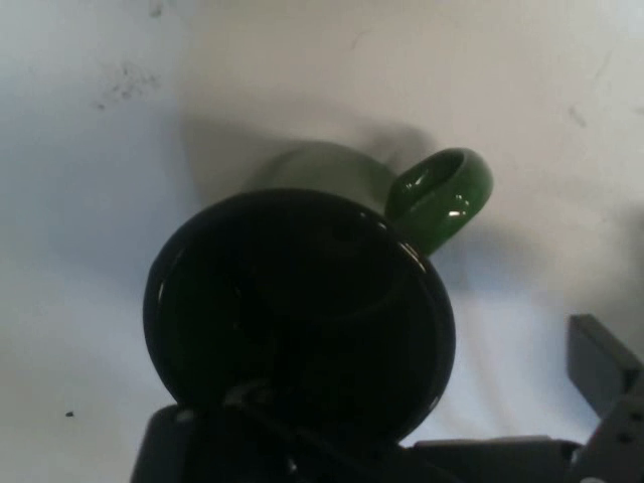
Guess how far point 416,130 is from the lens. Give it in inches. 8.7 inches.
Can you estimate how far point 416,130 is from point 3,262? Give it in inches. 7.2 inches.
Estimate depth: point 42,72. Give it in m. 0.227 metres.
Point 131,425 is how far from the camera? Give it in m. 0.294 metres.
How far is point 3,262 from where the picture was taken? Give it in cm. 26.3 centimetres.
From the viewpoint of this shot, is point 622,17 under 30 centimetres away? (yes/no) Yes.
